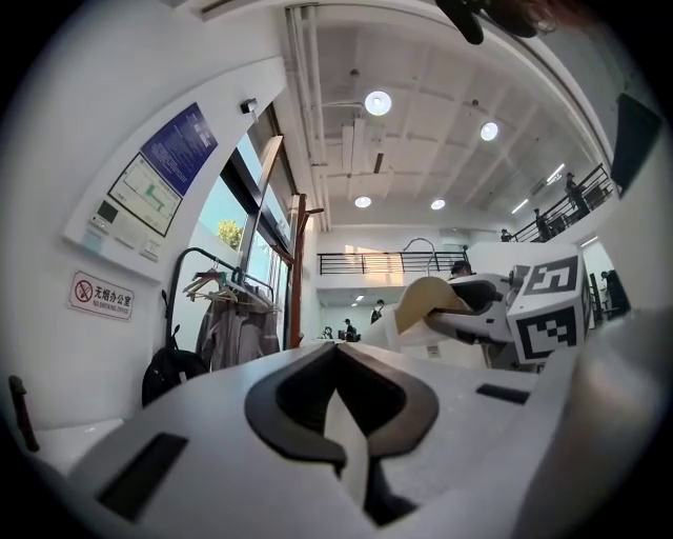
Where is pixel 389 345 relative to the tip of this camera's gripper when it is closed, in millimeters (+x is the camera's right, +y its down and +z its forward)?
(50, 30, 43)

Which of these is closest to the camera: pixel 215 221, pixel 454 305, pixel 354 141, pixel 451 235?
pixel 454 305

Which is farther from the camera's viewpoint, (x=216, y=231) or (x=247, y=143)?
(x=247, y=143)

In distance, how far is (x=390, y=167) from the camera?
464.9cm

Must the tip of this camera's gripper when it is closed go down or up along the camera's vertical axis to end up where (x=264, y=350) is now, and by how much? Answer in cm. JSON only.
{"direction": "down", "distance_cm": 51.5}

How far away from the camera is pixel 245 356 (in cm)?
90.1

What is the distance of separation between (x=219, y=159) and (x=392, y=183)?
19.497 ft

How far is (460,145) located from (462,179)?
1496 millimetres

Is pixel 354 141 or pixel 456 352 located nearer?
pixel 456 352

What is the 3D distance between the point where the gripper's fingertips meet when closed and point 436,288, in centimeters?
16.3

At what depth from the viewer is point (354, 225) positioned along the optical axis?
19.978ft

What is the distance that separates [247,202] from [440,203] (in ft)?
20.873

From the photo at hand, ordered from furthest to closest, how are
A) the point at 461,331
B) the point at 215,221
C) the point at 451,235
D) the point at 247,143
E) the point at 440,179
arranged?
the point at 451,235, the point at 440,179, the point at 247,143, the point at 215,221, the point at 461,331

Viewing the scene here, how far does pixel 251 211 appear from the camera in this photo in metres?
1.809

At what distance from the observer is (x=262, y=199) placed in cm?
190.4

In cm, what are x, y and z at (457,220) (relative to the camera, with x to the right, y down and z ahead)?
(506.3, -189.2, 545.1)

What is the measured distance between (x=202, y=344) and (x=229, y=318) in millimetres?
264

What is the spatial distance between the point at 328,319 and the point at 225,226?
503.3 centimetres

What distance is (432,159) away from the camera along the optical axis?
4020 mm

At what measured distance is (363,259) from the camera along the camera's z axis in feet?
19.430

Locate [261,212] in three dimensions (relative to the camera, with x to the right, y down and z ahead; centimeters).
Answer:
(-96.5, -71.8, 192.9)

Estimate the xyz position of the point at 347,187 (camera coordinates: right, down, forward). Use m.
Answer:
(0.464, -2.834, 5.376)

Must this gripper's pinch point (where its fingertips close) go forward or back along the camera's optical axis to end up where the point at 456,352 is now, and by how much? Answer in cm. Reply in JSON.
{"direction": "forward", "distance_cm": 5.3}

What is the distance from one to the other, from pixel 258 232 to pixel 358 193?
4.738 m

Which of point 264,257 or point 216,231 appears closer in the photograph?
point 216,231

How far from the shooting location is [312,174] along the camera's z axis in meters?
3.871

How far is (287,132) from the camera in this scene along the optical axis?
251.1 centimetres
